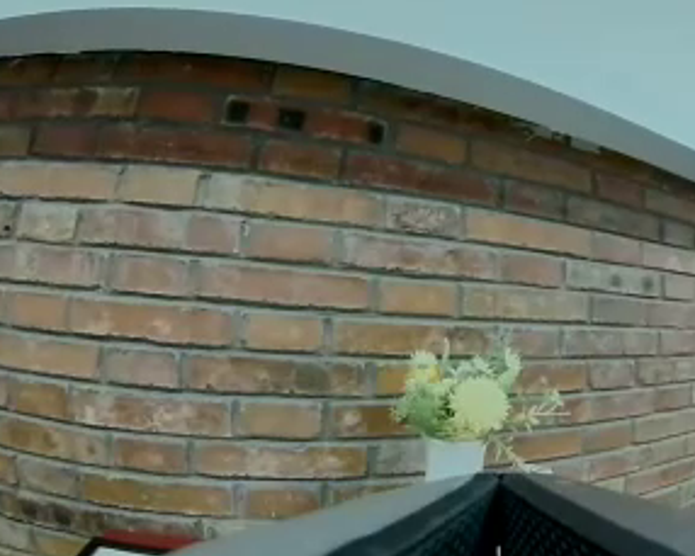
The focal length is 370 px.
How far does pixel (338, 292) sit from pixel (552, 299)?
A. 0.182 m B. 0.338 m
B. 0.338 m
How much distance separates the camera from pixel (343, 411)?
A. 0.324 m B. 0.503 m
B. 0.503 m
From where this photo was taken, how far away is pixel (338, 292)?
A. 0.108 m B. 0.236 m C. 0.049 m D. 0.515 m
D. 0.515 m
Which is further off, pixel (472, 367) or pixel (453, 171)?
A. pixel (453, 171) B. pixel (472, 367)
A. pixel (453, 171)
